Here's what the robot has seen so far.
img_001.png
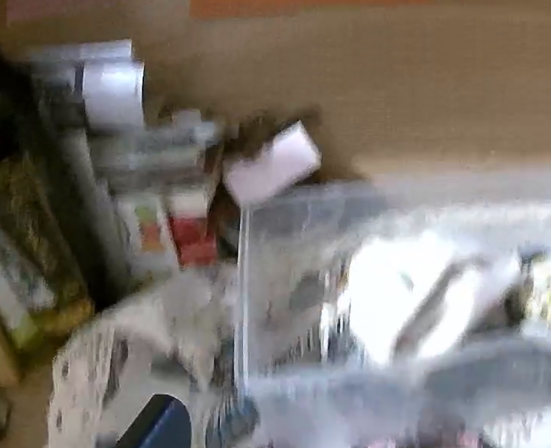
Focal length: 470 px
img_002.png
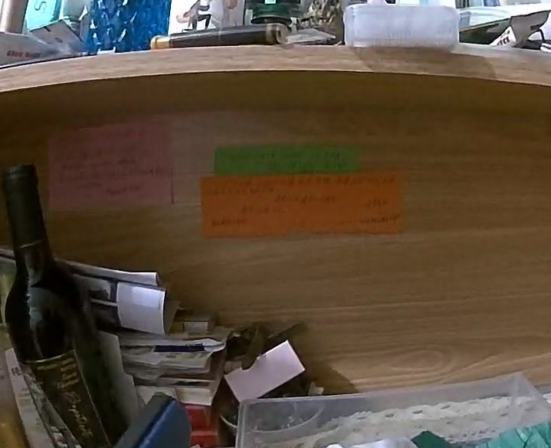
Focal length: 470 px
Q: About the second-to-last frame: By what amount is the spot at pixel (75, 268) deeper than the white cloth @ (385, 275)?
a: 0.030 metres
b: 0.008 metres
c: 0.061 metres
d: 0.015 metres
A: c
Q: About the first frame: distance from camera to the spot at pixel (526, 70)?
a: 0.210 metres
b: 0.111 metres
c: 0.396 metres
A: c
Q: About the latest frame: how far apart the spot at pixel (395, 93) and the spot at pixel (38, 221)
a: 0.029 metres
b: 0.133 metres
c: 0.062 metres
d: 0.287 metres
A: d
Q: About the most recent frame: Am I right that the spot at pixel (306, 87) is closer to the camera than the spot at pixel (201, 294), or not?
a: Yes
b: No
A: a
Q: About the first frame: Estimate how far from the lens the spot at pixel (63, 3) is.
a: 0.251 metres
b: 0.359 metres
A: b
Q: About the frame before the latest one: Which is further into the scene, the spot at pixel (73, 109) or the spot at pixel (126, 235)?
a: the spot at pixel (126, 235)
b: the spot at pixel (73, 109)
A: a
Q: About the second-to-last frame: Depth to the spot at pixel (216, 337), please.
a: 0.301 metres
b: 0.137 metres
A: a
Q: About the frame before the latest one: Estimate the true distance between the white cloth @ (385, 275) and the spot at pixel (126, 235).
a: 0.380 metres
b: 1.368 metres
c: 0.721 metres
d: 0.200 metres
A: d
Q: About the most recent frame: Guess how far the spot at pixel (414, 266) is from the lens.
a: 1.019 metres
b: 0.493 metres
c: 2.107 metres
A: b
